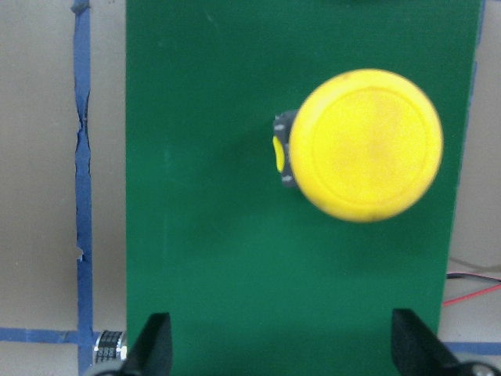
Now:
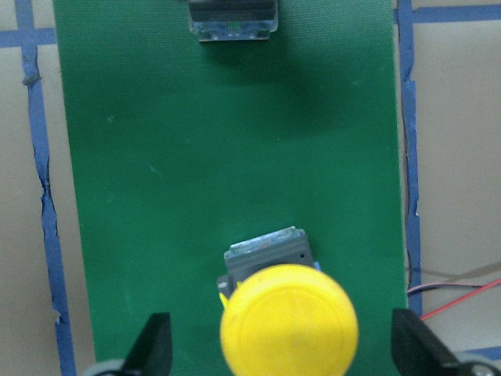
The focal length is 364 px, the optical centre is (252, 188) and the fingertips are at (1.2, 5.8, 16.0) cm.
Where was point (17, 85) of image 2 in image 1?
[65, 11]
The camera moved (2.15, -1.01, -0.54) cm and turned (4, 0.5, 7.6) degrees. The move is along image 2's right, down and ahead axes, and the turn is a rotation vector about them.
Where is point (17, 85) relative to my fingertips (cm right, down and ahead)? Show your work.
Match in image 1: (65, 11)
Lens distortion: small
Without the rotation = (65, 11) rotated by (-4, -0.5, -7.6) degrees = (47, 66)
Parallax in x = 47 − 17 = 30 px
Pixels from centre = 47 − 252 = -205 px
Depth = (focal length × move right − pixels from centre × move ahead) ÷ parallax = (364 × 2.15 − (-205) × (-0.54)) ÷ 30 = (782.6 − 110.7) ÷ 30 = 671.9 ÷ 30 = 22.4 cm
Right of the camera = (x − centre x) × depth ÷ focal length = (17 − 252) × 22.4 ÷ 364 = -14.5 cm
Down from the camera = (y − centre y) × depth ÷ focal length = (85 − 188) × 22.4 ÷ 364 = -6.3 cm
Offset = (right, down, depth) − fingertips = (-14.5, -6.3, 22.4) − (1.2, 5.8, 16.0) = (-15.7, -12.1, 6.4) cm
Between the fingers? no
